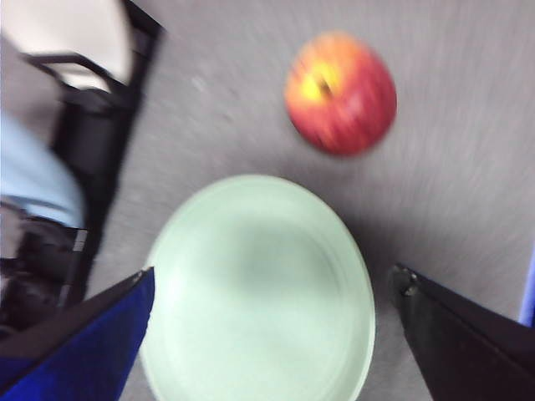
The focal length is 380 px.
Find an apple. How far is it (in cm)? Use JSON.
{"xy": [340, 89], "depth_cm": 24.4}
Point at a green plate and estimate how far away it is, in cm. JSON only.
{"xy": [262, 317], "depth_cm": 30.7}
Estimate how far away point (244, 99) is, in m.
0.361
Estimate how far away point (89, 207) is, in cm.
39.2
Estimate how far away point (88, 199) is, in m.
0.388
